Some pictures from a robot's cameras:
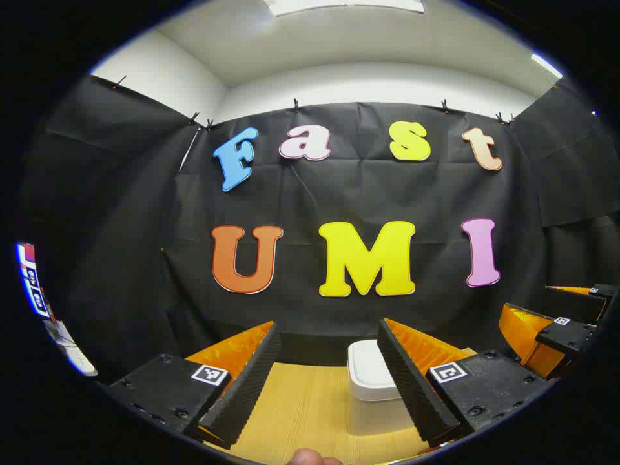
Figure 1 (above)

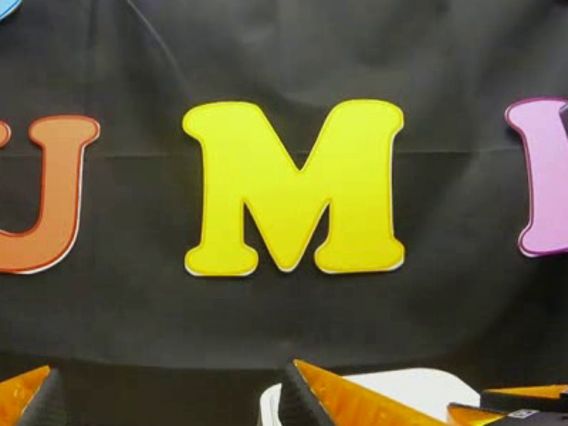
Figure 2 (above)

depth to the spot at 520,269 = 59.8 cm
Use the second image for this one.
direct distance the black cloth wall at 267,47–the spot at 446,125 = 27.3 cm
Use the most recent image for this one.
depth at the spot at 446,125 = 58.7 cm
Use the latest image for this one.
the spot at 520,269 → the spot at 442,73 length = 33.5 cm
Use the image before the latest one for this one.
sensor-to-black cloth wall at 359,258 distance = 57.2 cm
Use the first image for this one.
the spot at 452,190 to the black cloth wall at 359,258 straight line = 41.7 cm
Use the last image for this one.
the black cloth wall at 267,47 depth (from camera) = 56.0 cm
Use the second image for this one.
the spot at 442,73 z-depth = 58.1 cm
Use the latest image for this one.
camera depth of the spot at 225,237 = 55.4 cm
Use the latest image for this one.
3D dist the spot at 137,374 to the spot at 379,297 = 34.1 cm
